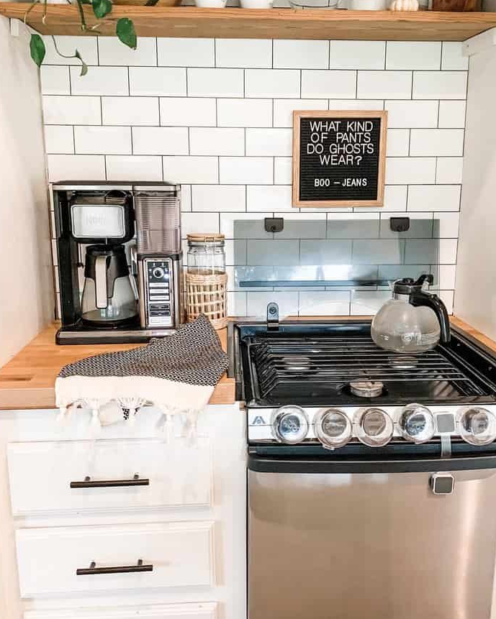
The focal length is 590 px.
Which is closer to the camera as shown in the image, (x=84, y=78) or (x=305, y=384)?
(x=305, y=384)

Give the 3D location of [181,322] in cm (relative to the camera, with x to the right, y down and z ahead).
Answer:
(-20, 4, 174)

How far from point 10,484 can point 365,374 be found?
0.86 m

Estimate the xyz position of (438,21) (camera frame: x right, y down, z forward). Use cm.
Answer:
(48, -73, 145)

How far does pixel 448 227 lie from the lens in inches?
72.4

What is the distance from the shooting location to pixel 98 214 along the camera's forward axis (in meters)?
1.56

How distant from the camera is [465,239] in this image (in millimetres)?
1783

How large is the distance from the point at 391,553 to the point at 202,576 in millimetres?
444

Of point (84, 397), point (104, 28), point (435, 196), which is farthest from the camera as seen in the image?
point (435, 196)

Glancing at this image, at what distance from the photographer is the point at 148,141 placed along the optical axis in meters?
1.75

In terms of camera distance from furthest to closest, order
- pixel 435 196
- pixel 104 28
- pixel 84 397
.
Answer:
pixel 435 196 → pixel 104 28 → pixel 84 397

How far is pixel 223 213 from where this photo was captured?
1808mm

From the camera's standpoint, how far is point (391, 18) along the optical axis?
144cm

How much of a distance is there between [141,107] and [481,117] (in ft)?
3.24

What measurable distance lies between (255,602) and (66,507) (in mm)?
480

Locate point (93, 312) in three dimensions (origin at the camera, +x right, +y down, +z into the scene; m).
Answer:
(-0.43, 0.01, 1.66)

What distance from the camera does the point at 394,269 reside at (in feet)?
6.08

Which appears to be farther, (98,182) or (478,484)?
(98,182)

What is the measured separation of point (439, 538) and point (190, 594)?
0.60 meters

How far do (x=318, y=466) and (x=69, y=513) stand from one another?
583 mm

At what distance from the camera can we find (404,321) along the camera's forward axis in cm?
152

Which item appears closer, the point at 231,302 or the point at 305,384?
the point at 305,384

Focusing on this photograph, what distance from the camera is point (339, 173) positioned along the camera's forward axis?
5.86 feet
